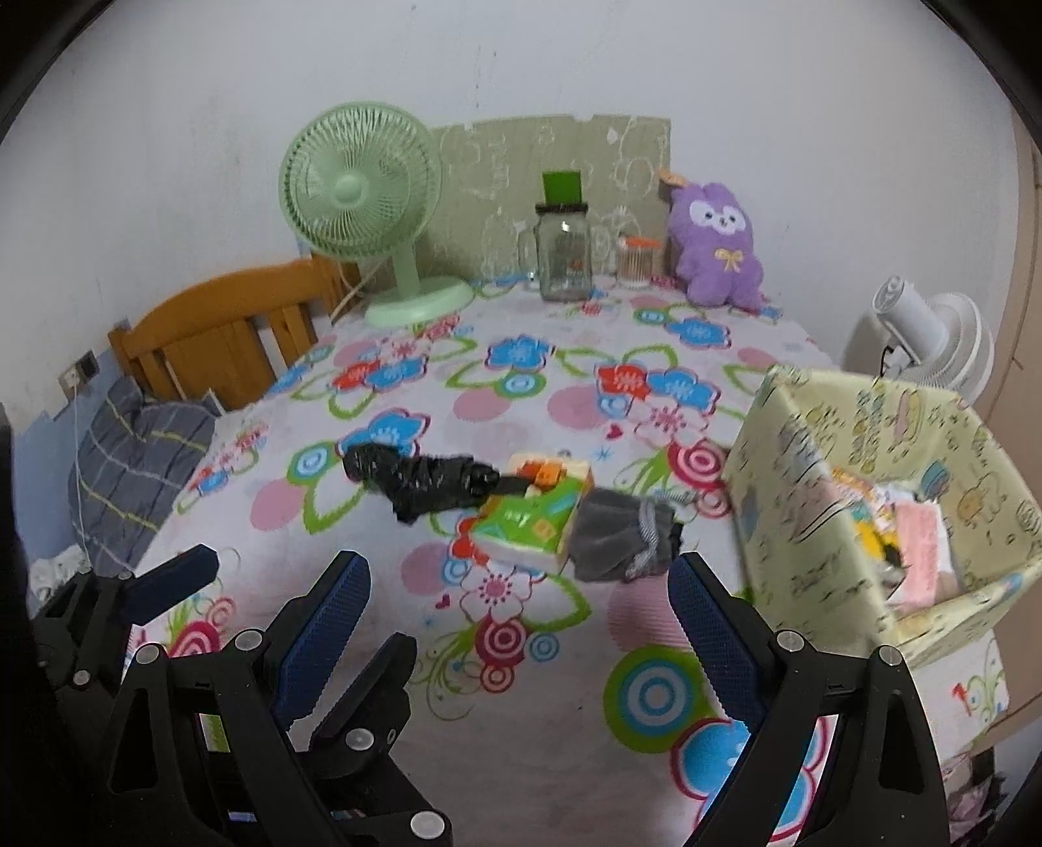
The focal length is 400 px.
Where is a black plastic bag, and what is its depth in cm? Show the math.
Position in the image: (417, 487)
Endpoints: (414, 520), (422, 455)
Apparent size = sqrt((422 - 414)^2 + (520 - 455)^2) = 65 px
Actual size: about 4.4 cm
Distance from the camera = focal length * actual size / apparent size = 400 * 4.4 / 65 = 27.1 cm
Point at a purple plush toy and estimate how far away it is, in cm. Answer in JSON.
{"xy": [710, 230], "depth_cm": 46.1}
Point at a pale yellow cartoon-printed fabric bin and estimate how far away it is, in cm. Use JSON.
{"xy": [775, 468], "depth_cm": 16.4}
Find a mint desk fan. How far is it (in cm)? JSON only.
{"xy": [359, 178], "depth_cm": 35.7}
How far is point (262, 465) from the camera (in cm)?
32.5
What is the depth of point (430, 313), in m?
0.53
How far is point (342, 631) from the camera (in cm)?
9.1
